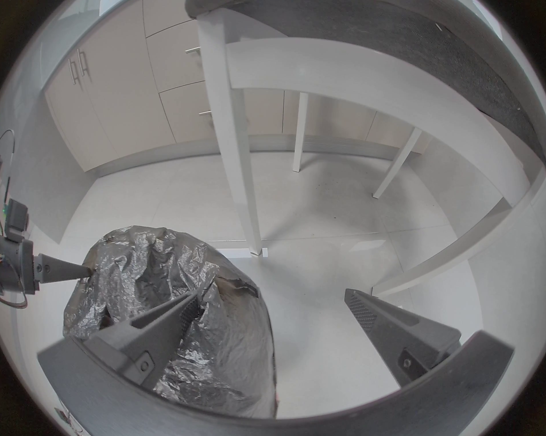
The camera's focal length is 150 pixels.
**At what distance from the camera does the point at x=333, y=235 appear, in cm? Tell me briefly.**
Close to 40.8 cm.

**At what distance from the camera does the point at x=180, y=136 appear, in cm? Tell me briefly.**
Close to 51.1 cm.

**At what distance from the camera does the point at x=166, y=216 appear, in cm? Tell me briefly.**
Close to 44.1 cm.

**At what distance from the camera does the point at x=377, y=115 appear, in cm? Tell me briefly.**
Close to 43.9 cm.

